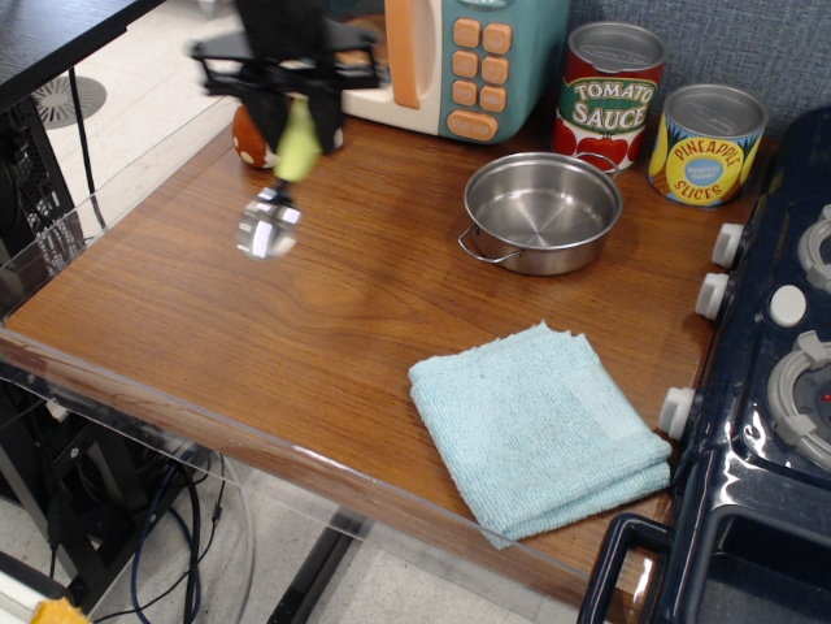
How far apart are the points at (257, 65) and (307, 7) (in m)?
0.041
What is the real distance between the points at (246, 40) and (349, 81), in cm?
5.8
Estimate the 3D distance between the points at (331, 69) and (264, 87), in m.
0.038
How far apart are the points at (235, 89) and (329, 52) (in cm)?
6.4
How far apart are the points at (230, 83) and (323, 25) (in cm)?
6.0
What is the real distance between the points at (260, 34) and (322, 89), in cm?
4.0
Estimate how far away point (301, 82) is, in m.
0.418
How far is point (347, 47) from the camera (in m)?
0.394
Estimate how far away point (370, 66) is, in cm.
40.6
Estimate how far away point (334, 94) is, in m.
0.410
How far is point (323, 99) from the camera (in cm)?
41.3
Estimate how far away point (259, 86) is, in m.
0.417
